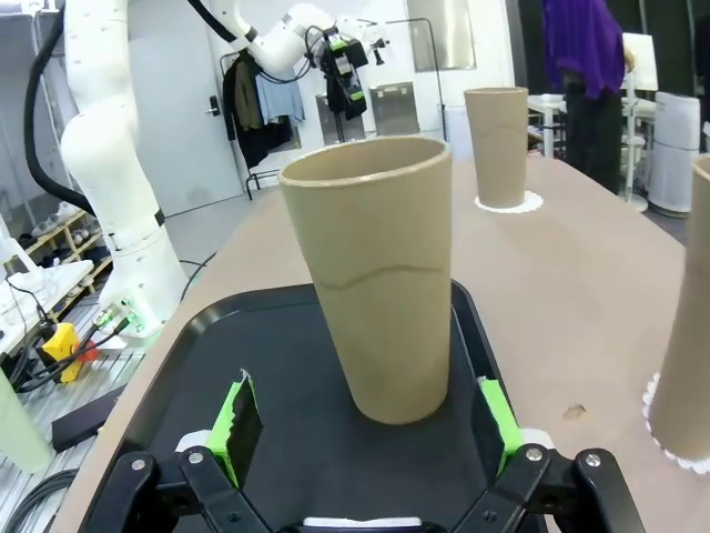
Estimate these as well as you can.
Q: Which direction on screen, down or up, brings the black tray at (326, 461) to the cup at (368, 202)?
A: Up.
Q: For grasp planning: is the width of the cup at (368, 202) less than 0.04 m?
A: Nope.
